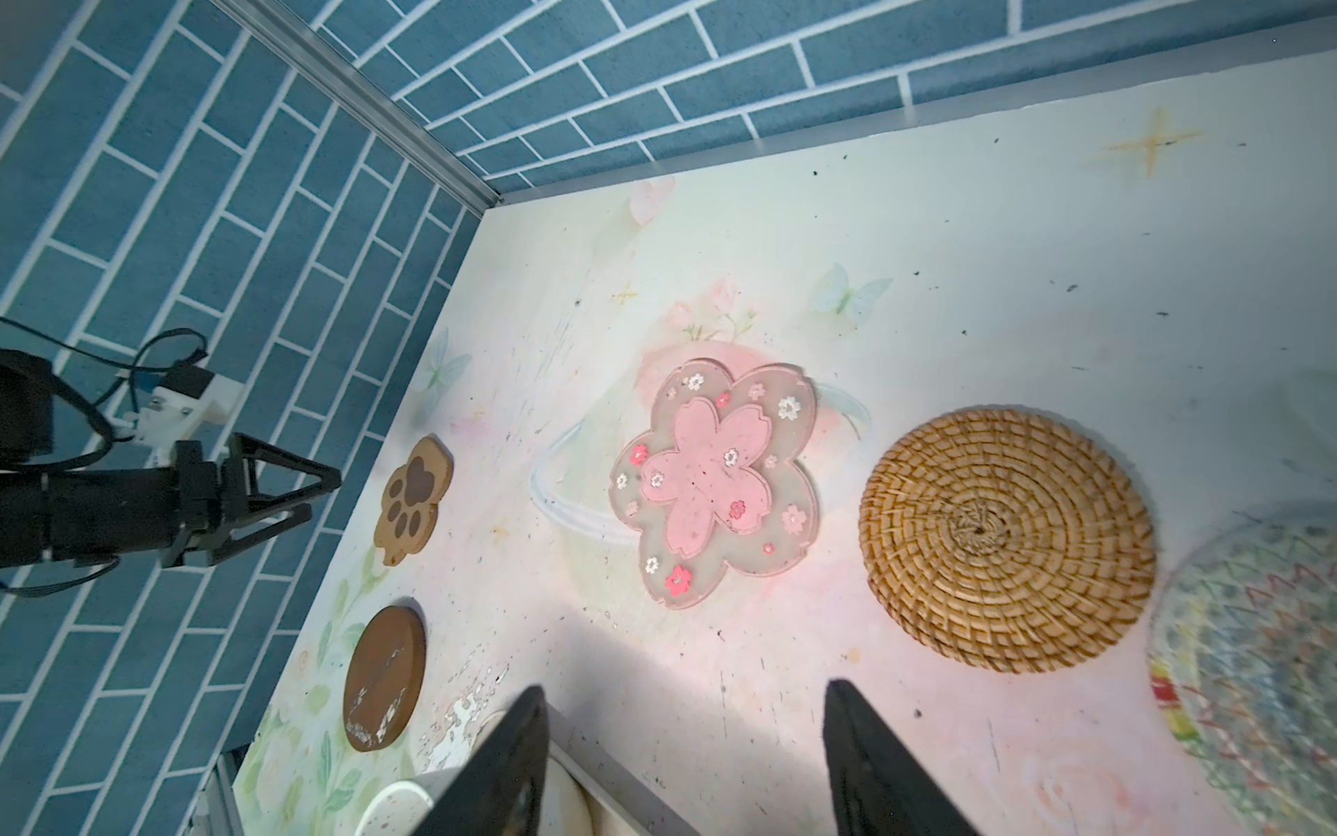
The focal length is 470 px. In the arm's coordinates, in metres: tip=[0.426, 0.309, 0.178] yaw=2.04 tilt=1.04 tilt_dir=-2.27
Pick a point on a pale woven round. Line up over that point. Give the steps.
Pale woven round: at (1005, 524)
Where the gripper would land: (870, 692)
Offset right in the image: about 0.068 m
Offset up in the image: about 0.064 m
Image right, in the arm's axes = (cos(yaw), sin(yaw)) = (cos(2.04), sin(2.04)) = (-0.452, 0.892)
Image up, in the arm's axes = (-sin(yaw), cos(yaw)) = (-0.892, -0.452)
Move = offset right * image right + offset up * image up = 0.068 * (-0.452, 0.892) + 0.064 * (-0.892, -0.452) = (-0.088, 0.032) m
New position = tip + move = (0.426, 0.309) + (-0.088, 0.032) = (0.338, 0.341) m
Distance to move = sqrt((-0.088)^2 + 0.032^2) = 0.094 m
Already lined up (within 0.02 m)? 0.094 >= 0.02, so no
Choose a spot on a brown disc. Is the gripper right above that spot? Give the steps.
Brown disc: at (383, 686)
Where the gripper would land: (870, 692)
Offset right in the image: about -0.408 m
Offset up in the image: about -0.004 m
Image right, in the arm's axes = (cos(yaw), sin(yaw)) = (cos(2.04), sin(2.04)) = (-0.452, 0.892)
Image up, in the arm's axes = (-sin(yaw), cos(yaw)) = (-0.892, -0.452)
Move = offset right * image right + offset up * image up = -0.408 * (-0.452, 0.892) + (-0.004) * (-0.892, -0.452) = (0.188, -0.362) m
New position = tip + move = (0.426, 0.309) + (0.188, -0.362) = (0.614, -0.053) m
Distance to move = sqrt(0.188^2 + (-0.362)^2) = 0.408 m
Lined up (within 0.02 m)? 0.408 >= 0.02, so no
